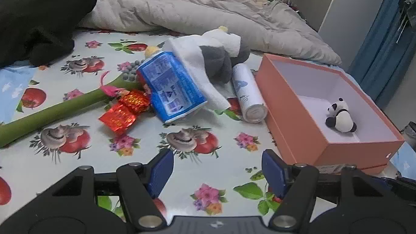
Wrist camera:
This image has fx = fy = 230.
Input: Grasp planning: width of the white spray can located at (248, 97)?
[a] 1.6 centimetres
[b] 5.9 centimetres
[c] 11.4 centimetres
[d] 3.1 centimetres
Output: b
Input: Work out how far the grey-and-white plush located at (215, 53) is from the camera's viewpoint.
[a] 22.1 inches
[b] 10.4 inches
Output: a
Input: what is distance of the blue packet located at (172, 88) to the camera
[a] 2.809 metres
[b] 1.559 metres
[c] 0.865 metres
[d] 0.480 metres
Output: d
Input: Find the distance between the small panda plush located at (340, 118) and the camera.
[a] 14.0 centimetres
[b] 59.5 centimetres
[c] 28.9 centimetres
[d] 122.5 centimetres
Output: b
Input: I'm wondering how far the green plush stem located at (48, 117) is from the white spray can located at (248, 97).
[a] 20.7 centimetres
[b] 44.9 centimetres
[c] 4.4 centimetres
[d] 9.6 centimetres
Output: b
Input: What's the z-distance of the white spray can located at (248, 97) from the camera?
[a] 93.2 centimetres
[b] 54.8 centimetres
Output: b
